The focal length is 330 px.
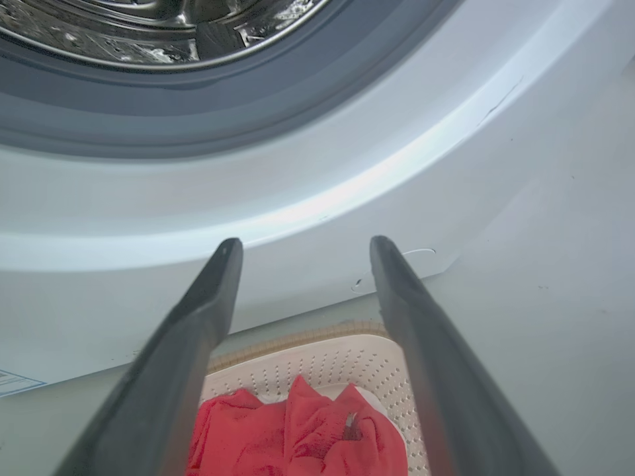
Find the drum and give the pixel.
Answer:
(157, 26)

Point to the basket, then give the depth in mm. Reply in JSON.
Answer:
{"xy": [329, 360], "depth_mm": 351}

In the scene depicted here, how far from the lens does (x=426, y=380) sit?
66mm

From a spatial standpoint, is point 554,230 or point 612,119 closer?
point 554,230

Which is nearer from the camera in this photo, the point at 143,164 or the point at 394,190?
the point at 143,164

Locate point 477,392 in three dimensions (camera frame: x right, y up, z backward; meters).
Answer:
(0.028, -0.027, -0.058)

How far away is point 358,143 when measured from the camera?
24.4 cm

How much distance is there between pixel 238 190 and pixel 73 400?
364 mm

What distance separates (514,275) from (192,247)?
531 mm

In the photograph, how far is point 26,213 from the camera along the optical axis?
20.4 centimetres

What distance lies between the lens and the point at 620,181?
72.7cm

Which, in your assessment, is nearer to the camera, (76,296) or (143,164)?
(143,164)

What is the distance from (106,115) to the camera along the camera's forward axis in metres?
0.185

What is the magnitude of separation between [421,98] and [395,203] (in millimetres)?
90

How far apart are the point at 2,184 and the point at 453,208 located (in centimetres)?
34.7

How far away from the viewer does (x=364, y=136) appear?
0.787 feet

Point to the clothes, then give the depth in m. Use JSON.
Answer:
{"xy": [296, 437], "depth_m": 0.314}

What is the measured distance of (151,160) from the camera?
0.666 ft

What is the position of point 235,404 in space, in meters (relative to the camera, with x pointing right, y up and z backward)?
(-0.087, -0.176, -0.347)

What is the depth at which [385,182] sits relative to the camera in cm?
26.8
